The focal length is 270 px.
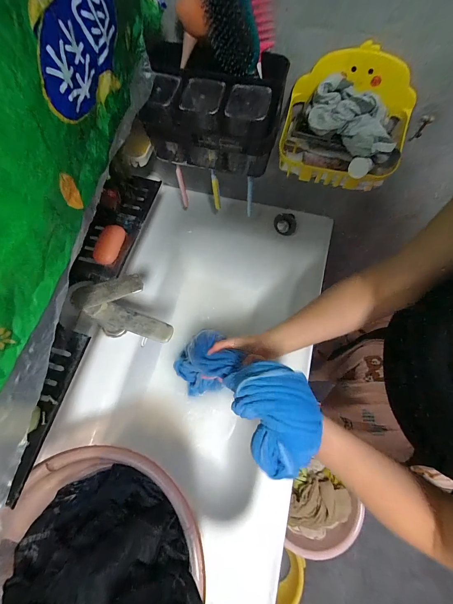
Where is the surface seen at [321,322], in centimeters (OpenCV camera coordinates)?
(15.9, 3.5, 46.0)

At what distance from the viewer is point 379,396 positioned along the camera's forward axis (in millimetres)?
460

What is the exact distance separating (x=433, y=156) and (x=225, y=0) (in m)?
0.43

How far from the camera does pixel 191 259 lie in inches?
30.20

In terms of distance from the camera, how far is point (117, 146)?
0.35 meters

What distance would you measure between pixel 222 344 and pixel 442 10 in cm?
55.2

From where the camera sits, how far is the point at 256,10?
0.37 metres

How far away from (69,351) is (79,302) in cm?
8.4

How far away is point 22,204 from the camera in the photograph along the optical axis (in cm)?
23.9

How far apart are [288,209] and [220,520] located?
0.69 meters

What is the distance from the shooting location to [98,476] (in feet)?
1.61

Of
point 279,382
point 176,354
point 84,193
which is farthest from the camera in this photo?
point 176,354

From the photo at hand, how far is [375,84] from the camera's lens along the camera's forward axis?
16.47 inches

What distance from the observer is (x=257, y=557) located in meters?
0.46

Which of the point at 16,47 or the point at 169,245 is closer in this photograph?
the point at 16,47

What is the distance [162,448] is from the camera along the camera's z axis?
0.60m

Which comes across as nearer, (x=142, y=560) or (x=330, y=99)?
(x=142, y=560)

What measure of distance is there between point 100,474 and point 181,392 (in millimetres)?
246

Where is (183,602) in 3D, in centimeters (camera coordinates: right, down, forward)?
(-5.3, 37.4, 33.9)

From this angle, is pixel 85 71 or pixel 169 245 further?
pixel 169 245

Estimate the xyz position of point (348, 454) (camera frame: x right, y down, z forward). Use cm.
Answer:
(17.1, 21.4, 38.3)

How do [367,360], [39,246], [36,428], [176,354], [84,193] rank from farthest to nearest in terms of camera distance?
1. [176,354]
2. [367,360]
3. [36,428]
4. [84,193]
5. [39,246]

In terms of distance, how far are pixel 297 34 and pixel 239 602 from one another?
0.87m
